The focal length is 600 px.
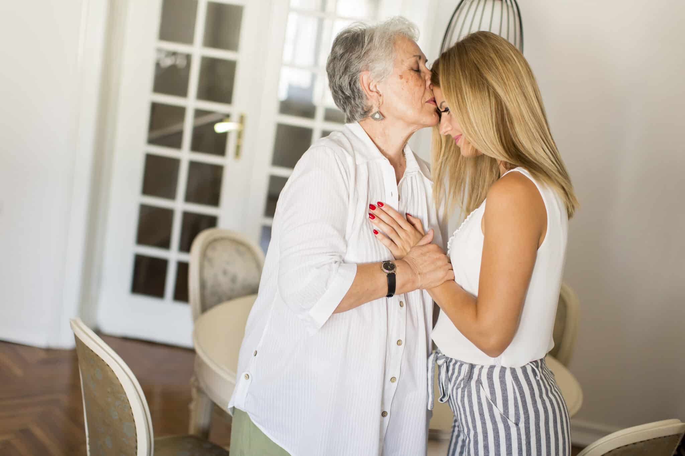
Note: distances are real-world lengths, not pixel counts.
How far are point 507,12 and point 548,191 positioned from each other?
1.99m

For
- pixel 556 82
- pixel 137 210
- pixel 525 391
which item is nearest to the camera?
pixel 525 391

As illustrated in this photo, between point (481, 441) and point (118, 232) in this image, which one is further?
point (118, 232)

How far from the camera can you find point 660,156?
3.14m

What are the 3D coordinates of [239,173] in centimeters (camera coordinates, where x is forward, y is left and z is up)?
(374, 64, 34)

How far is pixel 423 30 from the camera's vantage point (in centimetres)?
336

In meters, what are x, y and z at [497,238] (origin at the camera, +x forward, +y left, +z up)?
(1.24, -0.32, -0.02)

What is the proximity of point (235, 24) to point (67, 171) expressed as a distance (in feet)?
4.32

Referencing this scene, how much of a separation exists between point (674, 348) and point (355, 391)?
102 inches

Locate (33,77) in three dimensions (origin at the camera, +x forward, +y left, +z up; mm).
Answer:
(3375, 1743, 851)

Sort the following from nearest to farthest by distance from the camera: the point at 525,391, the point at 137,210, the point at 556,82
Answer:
the point at 525,391 → the point at 556,82 → the point at 137,210

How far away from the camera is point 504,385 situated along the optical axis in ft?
4.36

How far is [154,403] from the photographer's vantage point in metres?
3.09

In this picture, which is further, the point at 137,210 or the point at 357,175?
the point at 137,210

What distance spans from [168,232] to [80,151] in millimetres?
740

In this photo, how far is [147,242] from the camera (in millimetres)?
3857

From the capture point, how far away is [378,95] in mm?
1546

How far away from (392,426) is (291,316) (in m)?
0.37

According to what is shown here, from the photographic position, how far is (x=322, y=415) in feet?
4.54

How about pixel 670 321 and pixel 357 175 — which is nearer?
pixel 357 175

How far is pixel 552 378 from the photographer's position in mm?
1395

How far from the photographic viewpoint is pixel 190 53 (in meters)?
3.66

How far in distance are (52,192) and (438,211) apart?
2.65m
